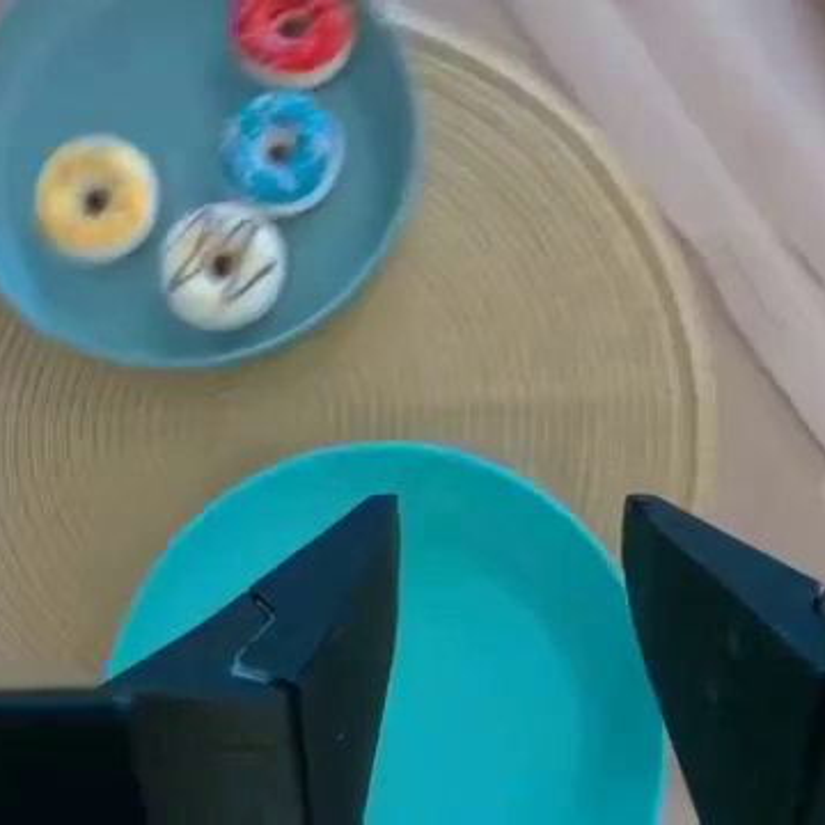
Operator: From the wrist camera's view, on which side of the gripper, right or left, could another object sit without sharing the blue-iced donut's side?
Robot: right
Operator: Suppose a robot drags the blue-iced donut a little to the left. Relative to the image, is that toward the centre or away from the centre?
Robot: away from the centre
